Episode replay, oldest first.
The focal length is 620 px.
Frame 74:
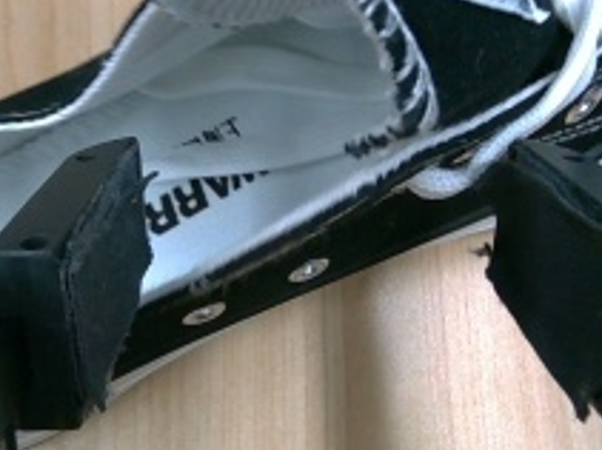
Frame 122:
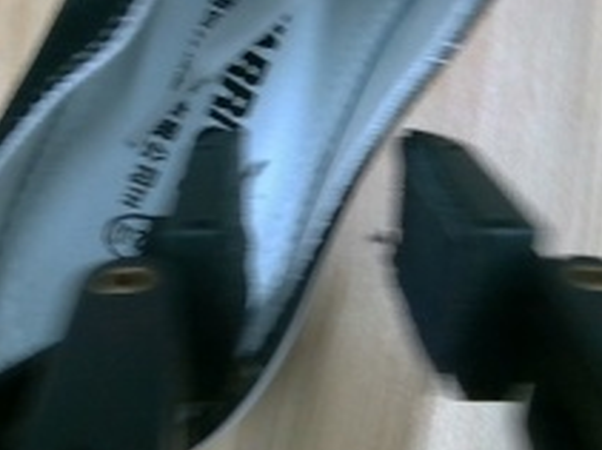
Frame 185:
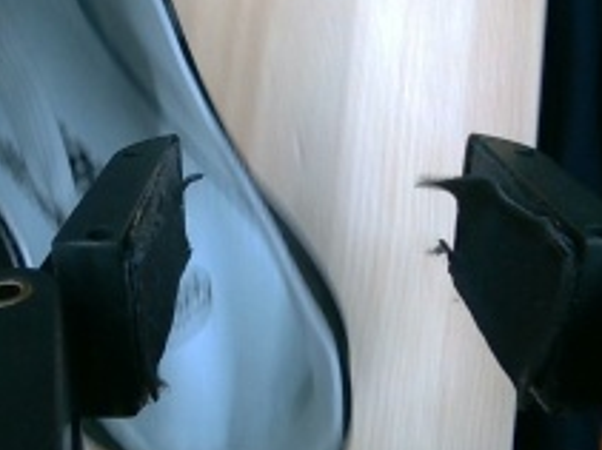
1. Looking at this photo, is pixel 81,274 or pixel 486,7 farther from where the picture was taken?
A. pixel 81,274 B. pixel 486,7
B
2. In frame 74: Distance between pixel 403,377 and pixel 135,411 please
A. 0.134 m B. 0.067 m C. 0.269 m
B
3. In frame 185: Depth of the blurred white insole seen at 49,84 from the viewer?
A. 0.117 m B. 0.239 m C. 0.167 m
C
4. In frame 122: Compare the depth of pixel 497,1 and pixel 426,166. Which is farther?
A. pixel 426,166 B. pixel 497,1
B
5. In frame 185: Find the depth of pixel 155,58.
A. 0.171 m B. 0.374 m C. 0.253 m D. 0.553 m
A
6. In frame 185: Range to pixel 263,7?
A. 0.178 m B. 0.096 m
A
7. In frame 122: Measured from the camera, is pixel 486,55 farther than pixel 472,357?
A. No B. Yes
B
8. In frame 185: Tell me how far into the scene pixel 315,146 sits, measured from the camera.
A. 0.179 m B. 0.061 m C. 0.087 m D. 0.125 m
A
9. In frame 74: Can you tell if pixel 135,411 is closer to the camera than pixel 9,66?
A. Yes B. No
A
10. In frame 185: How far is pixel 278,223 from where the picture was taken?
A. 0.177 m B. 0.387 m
A
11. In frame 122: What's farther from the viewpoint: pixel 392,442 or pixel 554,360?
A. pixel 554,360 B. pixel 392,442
B
